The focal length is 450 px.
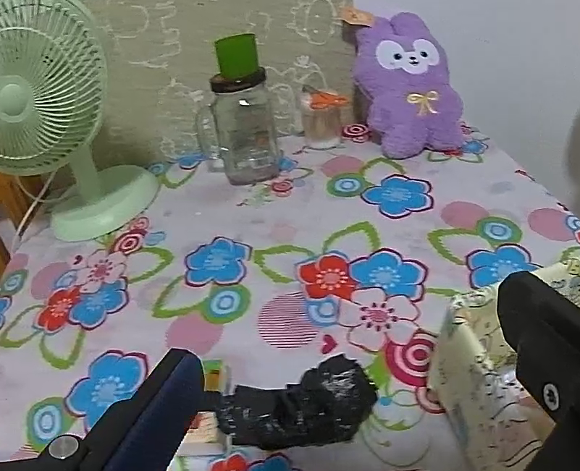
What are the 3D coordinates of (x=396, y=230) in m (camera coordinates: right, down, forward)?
(0.111, -0.005, 0.456)

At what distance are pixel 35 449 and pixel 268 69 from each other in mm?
576

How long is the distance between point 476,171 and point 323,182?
0.646 ft

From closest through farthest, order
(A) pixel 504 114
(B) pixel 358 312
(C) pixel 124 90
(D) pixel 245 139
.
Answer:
1. (B) pixel 358 312
2. (D) pixel 245 139
3. (C) pixel 124 90
4. (A) pixel 504 114

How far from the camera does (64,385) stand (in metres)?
0.353

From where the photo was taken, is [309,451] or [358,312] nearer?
[309,451]

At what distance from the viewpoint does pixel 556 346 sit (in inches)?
2.78

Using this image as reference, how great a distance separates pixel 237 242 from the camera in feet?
1.588

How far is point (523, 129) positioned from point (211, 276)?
2.122 feet

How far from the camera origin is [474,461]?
220 mm

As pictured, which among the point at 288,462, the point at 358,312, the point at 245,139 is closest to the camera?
the point at 288,462

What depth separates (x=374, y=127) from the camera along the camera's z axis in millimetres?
590

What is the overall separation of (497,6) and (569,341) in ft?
2.396

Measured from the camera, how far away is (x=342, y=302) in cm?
38.3

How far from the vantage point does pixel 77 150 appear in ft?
1.569

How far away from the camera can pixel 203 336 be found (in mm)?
381

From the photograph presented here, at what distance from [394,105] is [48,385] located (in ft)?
1.708

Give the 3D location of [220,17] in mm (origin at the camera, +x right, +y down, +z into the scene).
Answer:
(-114, -313, 591)

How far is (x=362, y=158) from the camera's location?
0.598m

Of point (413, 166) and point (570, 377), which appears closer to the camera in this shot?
point (570, 377)

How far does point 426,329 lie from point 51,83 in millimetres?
434

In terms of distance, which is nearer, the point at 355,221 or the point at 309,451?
the point at 309,451

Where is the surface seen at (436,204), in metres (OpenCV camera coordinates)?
(0.163, -0.035, 0.481)
